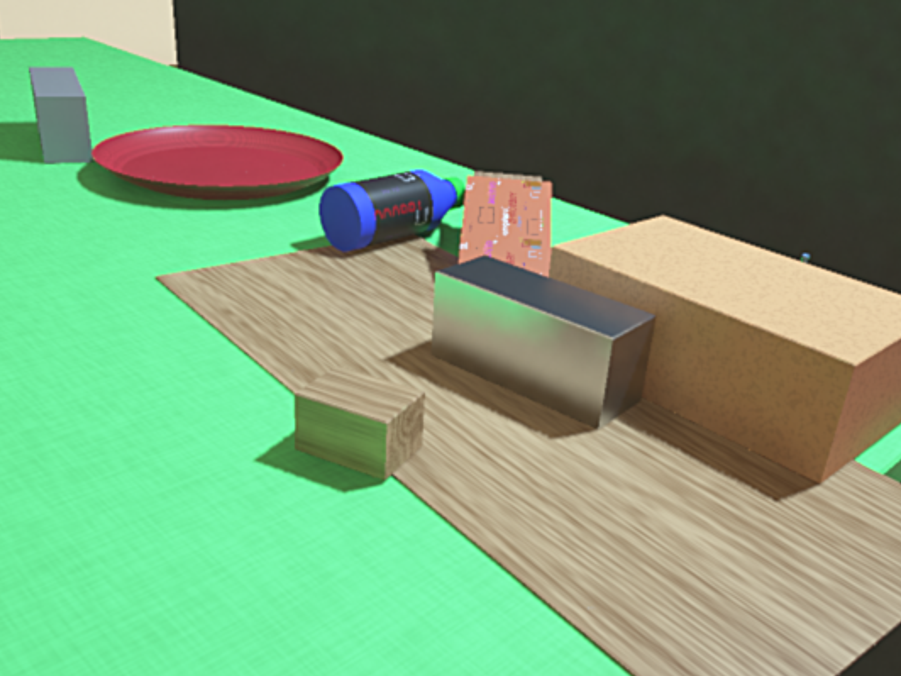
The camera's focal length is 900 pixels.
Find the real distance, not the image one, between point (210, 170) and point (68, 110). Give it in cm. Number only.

14.7

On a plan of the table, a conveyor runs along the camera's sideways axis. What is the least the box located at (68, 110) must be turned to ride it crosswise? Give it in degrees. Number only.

25

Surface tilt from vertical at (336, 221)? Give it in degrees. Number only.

0

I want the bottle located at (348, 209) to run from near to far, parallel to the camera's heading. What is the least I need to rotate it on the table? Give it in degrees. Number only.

43

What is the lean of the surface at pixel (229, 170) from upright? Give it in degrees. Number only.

90

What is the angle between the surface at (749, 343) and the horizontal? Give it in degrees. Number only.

90

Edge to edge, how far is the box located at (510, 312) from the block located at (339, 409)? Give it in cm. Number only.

8.8

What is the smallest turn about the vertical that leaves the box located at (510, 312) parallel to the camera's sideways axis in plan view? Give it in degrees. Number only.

41

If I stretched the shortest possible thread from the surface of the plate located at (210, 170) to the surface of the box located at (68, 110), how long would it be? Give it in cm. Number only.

1.3

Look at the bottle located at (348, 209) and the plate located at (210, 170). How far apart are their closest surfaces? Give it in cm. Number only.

9.5

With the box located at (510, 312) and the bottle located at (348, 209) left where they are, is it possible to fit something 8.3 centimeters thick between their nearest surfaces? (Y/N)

Y

